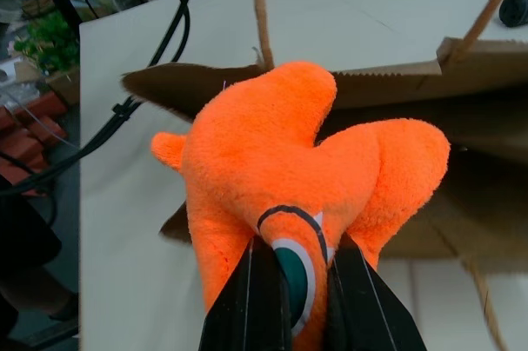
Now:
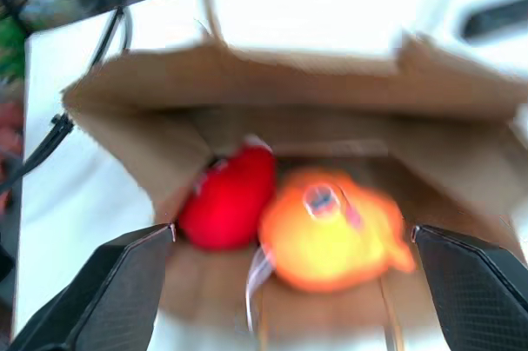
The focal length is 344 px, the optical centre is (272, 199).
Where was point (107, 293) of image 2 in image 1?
on the gripper
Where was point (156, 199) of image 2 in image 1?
hidden
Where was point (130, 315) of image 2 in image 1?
on the gripper
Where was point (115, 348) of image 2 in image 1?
on the gripper
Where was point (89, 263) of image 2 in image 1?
on the gripper
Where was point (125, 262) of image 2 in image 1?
on the gripper
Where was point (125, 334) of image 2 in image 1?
on the gripper
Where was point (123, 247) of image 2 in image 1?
on the gripper
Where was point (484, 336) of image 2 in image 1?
on the gripper
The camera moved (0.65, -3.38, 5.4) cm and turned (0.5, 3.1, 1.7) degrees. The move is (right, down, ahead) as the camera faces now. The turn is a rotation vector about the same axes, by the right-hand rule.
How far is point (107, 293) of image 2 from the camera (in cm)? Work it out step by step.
In image 1: it moves with the camera, so can't triangulate
Estimated depth: about 6.3 cm
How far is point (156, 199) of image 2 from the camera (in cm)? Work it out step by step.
In image 1: hidden, so can't triangulate
Estimated depth: about 15.9 cm
